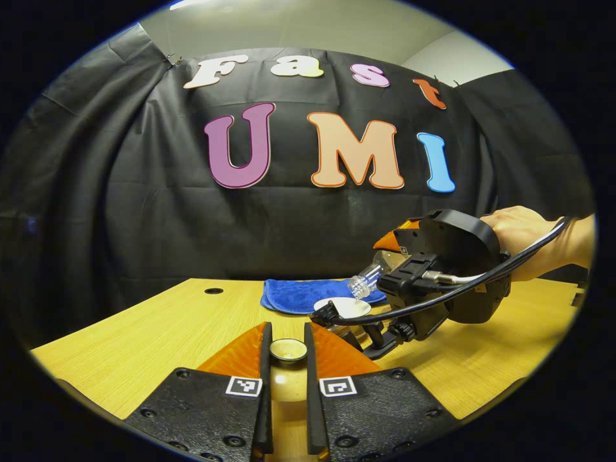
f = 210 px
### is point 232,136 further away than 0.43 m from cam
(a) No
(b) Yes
b

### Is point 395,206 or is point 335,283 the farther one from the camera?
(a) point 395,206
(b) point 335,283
a

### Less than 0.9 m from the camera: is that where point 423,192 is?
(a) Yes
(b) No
a

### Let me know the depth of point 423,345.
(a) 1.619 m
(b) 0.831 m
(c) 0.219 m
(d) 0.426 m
c

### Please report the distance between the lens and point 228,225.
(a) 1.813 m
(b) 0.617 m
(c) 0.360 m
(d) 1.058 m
b

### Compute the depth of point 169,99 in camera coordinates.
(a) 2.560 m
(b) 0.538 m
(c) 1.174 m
b

